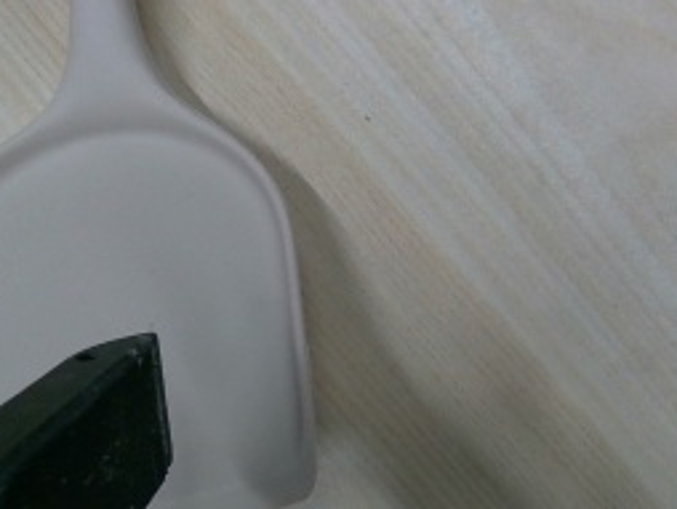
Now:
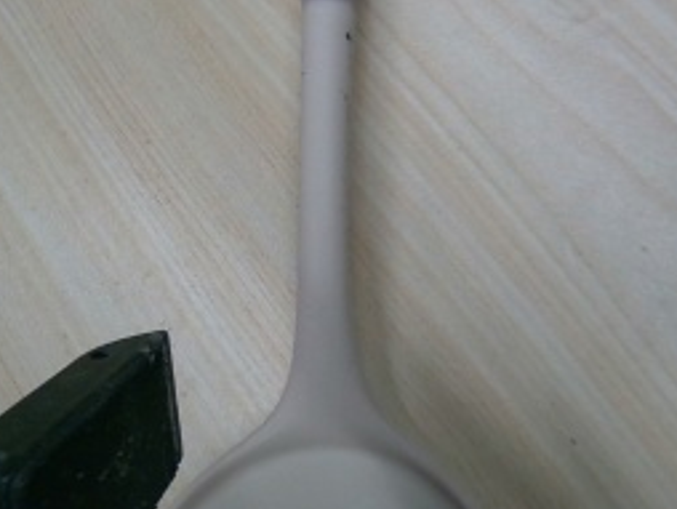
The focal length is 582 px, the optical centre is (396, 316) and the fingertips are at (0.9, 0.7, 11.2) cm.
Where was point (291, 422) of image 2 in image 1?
[72, 107]
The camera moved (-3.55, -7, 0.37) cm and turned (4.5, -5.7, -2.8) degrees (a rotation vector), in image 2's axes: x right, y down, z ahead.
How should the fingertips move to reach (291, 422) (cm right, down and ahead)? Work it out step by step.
Same point in image 1: (72, 107)
Lens distortion: small
Without the rotation = (72, 107) rotated by (-4.5, 5.7, 2.8) degrees = (159, 153)
Disparity in y = 153 − 422 = -269 px
Pixels from centre = 153 − 316 = -163 px
Depth = (focal length × move down − pixels from centre × move ahead) ÷ disparity = (582 × (-7) − (-163) × 0.37) ÷ (-269) = (-4074 − (-60.31)) ÷ (-269) = -4013.69 ÷ (-269) = 14.9 cm
Right of the camera = (x − centre x) × depth ÷ focal length = (291 − 396) × 14.9 ÷ 582 = -2.7 cm
Down from the camera = (y − centre y) × depth ÷ focal length = (422 − 316) × 14.9 ÷ 582 = 2.7 cm
From the fingertips = (right, down, depth) − fingertips = (-2.7, 2.7, 14.9) − (0.9, 0.7, 11.2) = (-3.6, 2.0, 3.7) cm
Between the fingers? no
